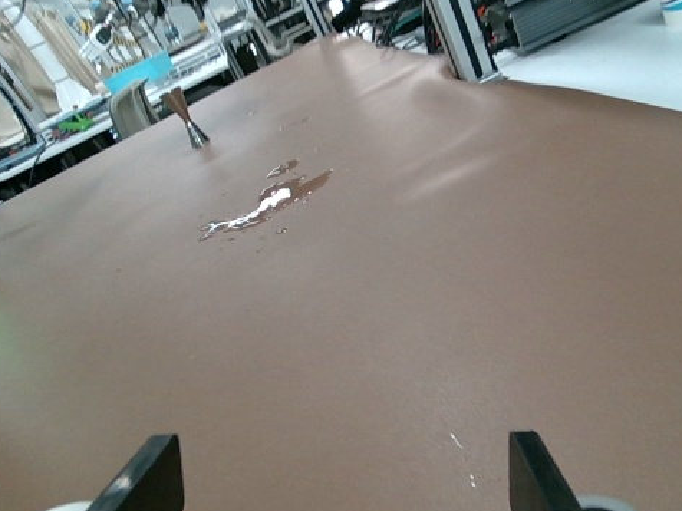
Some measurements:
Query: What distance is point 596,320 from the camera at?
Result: around 28 centimeters
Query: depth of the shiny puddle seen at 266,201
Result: around 66 centimeters
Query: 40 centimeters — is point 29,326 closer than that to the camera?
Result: no
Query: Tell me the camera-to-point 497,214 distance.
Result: around 41 centimeters
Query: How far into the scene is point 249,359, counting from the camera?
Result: around 40 centimeters
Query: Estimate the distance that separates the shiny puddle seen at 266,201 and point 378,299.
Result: around 31 centimeters
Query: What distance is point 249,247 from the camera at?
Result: around 57 centimeters
